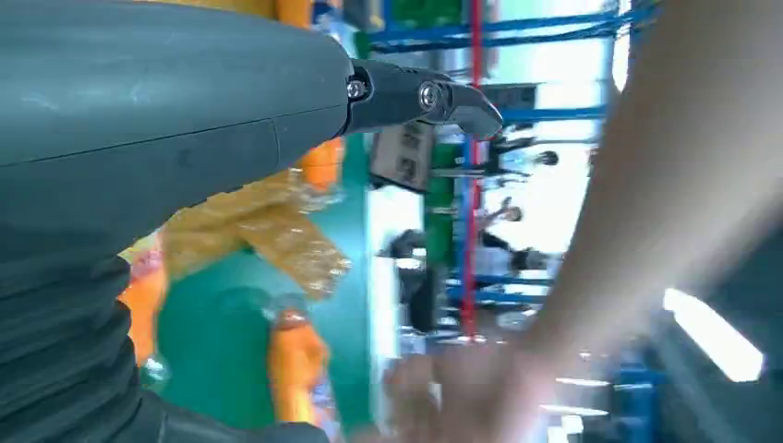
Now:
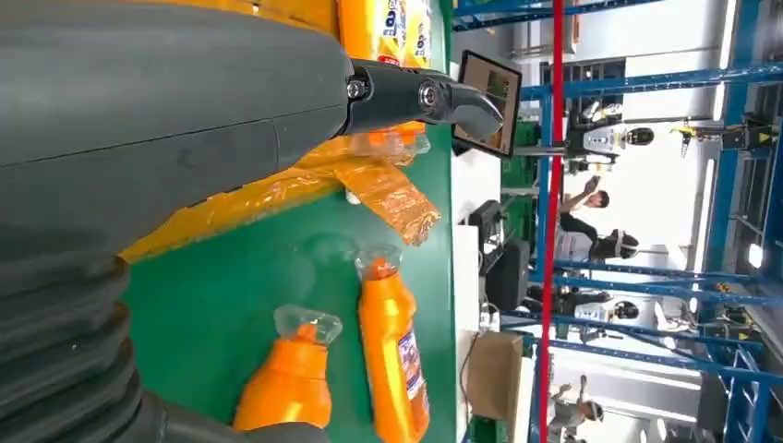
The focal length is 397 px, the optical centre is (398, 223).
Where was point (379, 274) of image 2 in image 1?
[287, 325]
